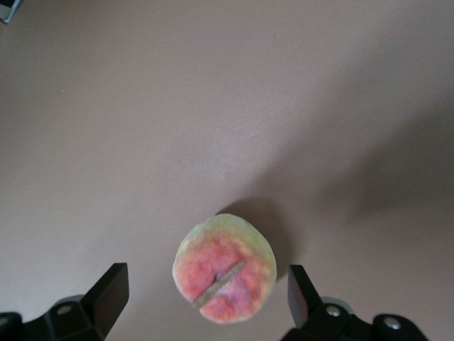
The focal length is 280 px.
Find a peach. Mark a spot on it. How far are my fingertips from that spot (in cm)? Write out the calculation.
Where the fingertips would meet: at (210, 271), depth ≈ 16.4 cm
Peach: at (224, 266), depth ≈ 19.2 cm
Ahead = object depth − fingertip depth = 19.2 − 16.4 = 2.8 cm
Right of the fingertips ≈ 0.8 cm
Down from the fingertips ≈ 0.6 cm
Distance = √(ahead² + right² + down²) = √(2.8² + 0.8² + 0.6²) = 3.0 cm
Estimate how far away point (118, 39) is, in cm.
25.2
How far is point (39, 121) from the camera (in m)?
0.296
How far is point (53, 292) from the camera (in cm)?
33.7
